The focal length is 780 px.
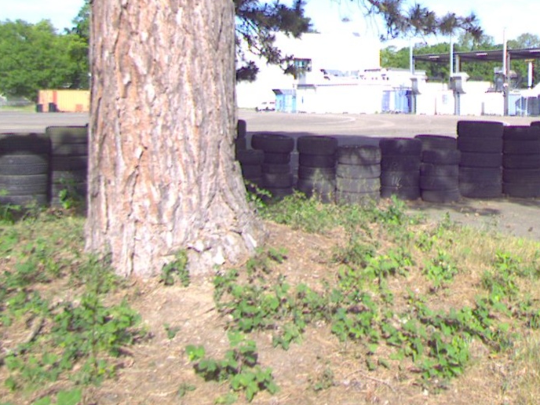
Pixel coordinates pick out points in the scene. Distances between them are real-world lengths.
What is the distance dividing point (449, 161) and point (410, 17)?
3.36m

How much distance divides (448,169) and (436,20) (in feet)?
10.9

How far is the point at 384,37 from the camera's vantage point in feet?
26.3

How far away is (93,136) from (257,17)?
23.6 feet

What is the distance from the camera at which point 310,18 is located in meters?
12.3

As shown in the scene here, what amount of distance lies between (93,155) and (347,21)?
12.4 feet

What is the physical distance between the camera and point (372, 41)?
788 cm

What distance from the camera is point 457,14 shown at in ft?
27.6

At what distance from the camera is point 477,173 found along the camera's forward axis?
11732 mm

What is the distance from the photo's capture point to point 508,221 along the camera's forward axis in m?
9.23

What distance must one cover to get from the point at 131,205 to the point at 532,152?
8674 millimetres

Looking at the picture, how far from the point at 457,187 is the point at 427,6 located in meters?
4.32

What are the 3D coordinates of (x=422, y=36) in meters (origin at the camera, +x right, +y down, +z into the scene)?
(1.66, -1.73, 8.23)

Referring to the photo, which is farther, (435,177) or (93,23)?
(435,177)

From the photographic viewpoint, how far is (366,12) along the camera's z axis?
25.1 feet

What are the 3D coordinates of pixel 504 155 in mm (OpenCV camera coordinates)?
(3737, -697, 12056)

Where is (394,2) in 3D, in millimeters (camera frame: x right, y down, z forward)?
(1301, -2004, 7899)

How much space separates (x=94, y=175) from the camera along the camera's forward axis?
4732 mm

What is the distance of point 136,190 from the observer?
465 centimetres
